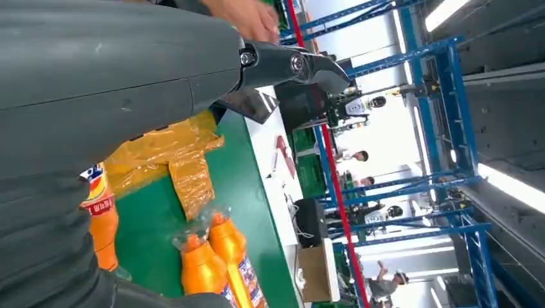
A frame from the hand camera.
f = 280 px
Input: how far the surface at column 128, row 269 from the surface at column 345, row 103
A. 201 centimeters
B. 361 centimeters
Output: B
Input: Estimate how far from the lens the surface at column 220, row 117 is.
A. 38 centimeters
B. 70 centimeters
Output: B
Input: camera to the surface at column 345, row 103 distance pls
A. 778 centimeters
B. 369 centimeters
Output: B
Input: What is the distance between the camera and the surface at column 128, row 269?
A. 122 centimeters
B. 36 centimeters
C. 67 centimeters
D. 20 centimeters
Output: B
